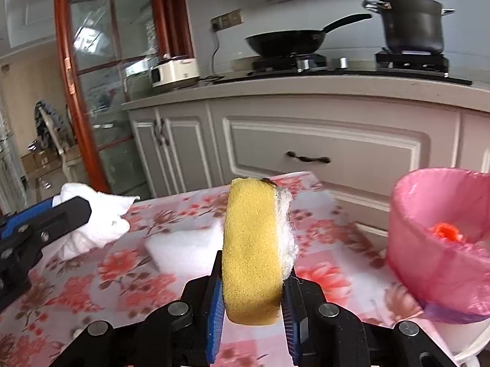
1. Turn this photo 90° to the right: does the small white appliance at (175, 72) end up above or below the yellow sponge at (250, 259)?
Above.
2. Should a centred tool travel away from or towards the left side of the frame to grab the pink-lined trash bin at (466, 282)?
Away from.
3. In OpenGL-style texture coordinates with v = 0 at the bottom of the image, which has the smaller v, the small white appliance at (175, 72) or the yellow sponge at (250, 259)?
The yellow sponge.
4. If a reach ended at the yellow sponge at (250, 259) instead of the small white appliance at (175, 72), which way must the arm go to fix it, right or left?
Left.
5. With view-space z negative in front of the camera, would the small white appliance at (175, 72) or the yellow sponge at (250, 259) have a z of smaller magnitude? Answer the small white appliance at (175, 72) or the yellow sponge at (250, 259).
The yellow sponge.
